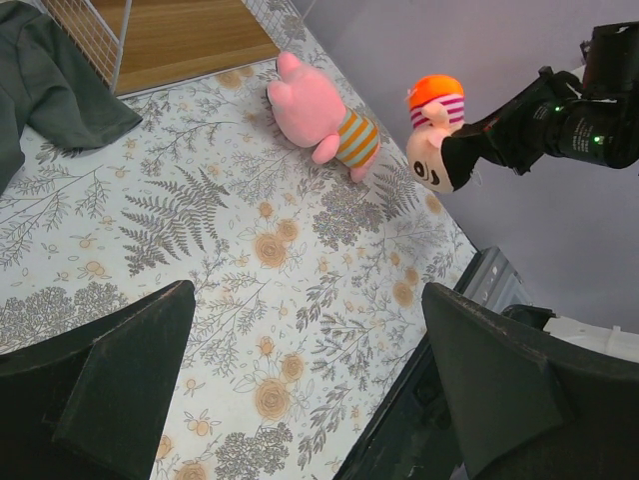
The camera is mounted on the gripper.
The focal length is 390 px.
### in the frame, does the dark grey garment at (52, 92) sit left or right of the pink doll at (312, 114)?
Left.

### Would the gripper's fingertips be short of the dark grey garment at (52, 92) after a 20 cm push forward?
Yes.

